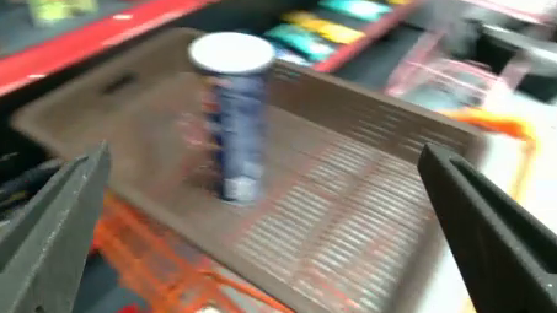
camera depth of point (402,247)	49 centimetres
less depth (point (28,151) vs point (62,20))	point (62,20)
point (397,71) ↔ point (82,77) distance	147 centimetres
